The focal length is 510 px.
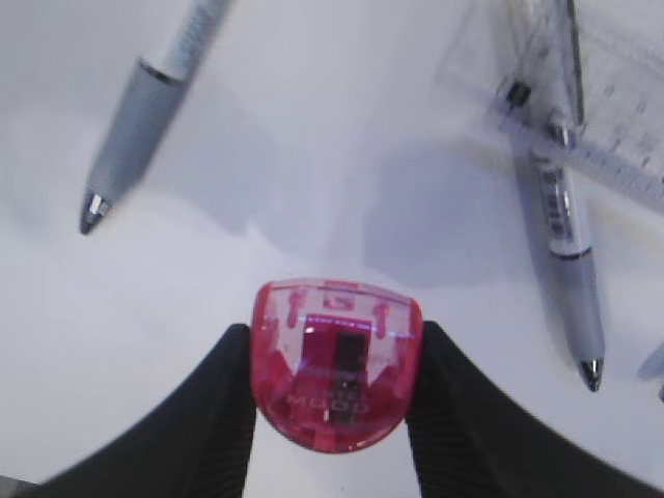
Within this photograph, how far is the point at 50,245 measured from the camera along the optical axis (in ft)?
0.546

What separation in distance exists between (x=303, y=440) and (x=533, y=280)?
0.097 meters

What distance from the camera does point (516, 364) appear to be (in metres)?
0.182

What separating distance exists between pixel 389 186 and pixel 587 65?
63mm

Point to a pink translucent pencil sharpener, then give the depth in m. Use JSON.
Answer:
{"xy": [336, 365], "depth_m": 0.105}

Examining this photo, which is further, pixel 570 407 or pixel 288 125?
pixel 570 407

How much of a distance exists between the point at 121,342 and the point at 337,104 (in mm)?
113

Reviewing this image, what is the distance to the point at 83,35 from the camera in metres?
0.139

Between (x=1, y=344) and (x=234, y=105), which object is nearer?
(x=234, y=105)

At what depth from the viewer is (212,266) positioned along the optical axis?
0.552 ft

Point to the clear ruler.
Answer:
(613, 93)

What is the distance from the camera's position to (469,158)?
15.1 centimetres

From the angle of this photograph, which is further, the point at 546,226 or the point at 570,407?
the point at 570,407

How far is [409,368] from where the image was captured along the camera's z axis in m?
0.103

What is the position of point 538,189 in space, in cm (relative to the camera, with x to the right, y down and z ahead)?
(6.0, -1.2, 15.1)

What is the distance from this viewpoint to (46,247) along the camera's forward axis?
16.7 centimetres

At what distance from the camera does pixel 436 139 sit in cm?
14.9

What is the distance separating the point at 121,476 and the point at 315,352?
0.047 m

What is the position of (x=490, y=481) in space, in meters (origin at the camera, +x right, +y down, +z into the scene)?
(0.019, 0.031, 0.062)
